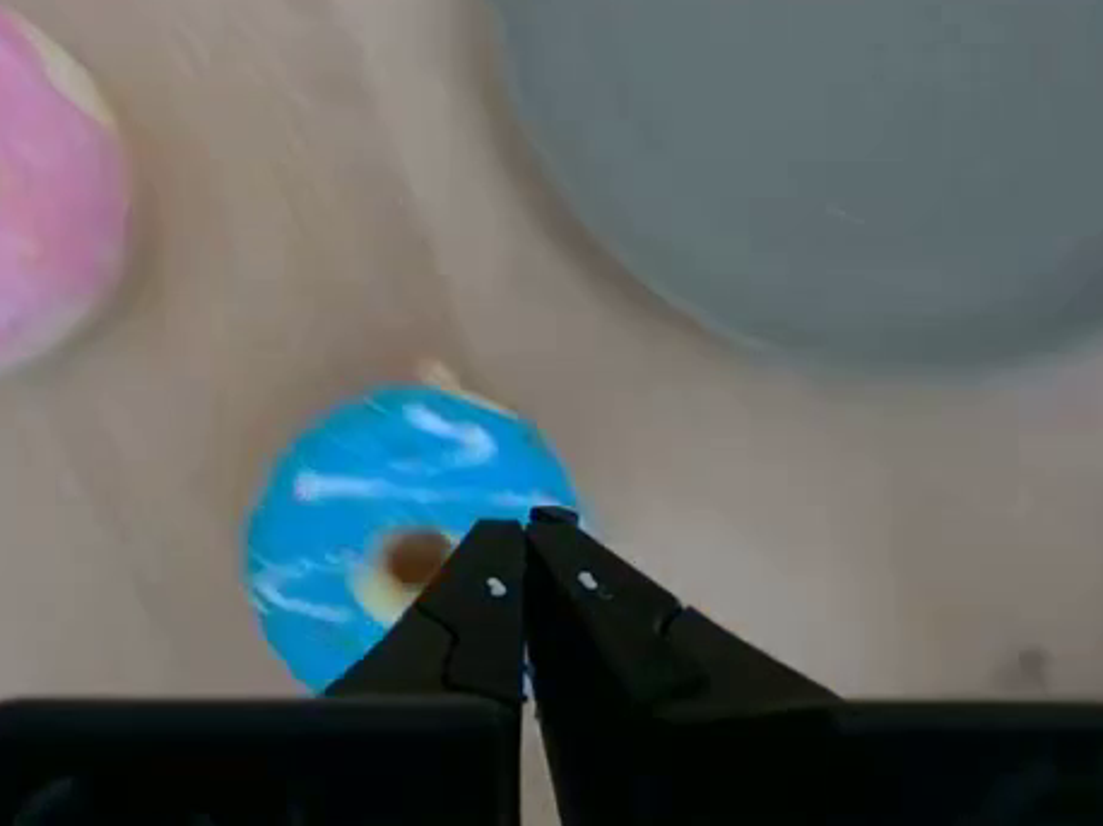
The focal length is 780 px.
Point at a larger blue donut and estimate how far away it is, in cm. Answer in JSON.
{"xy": [417, 461], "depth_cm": 17.7}
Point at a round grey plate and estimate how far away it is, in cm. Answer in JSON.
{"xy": [877, 150], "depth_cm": 17.9}
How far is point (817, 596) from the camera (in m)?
0.209
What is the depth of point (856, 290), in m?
0.179
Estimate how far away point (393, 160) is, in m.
0.190
